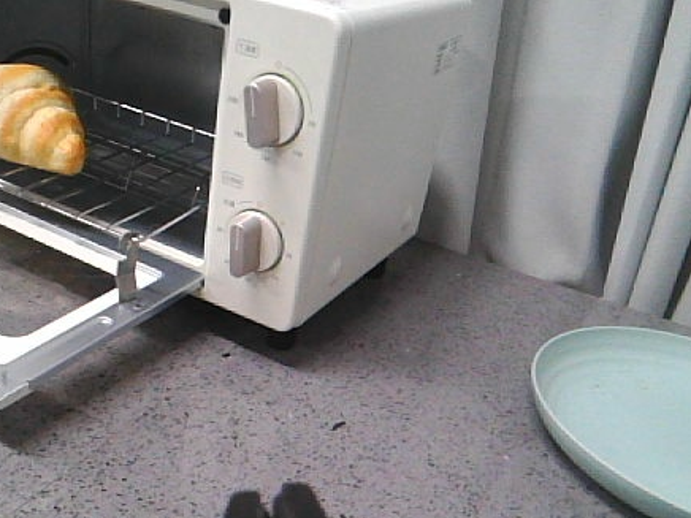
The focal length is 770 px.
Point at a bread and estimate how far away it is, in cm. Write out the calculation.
Pixel: (10, 113)
Endpoints: (0, 157), (22, 63)
Size in the image = √((22 - 0)² + (157 - 63)²) = 97 px
True size ≈ 6.4 cm
Distance from the camera = focal length × true size / size in the image = 770 × 6.4 / 97 = 50.8 cm
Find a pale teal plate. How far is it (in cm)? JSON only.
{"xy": [666, 415], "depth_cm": 47.7}
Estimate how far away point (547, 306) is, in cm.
59.8
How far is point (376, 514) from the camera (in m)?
0.37
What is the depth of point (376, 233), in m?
0.51
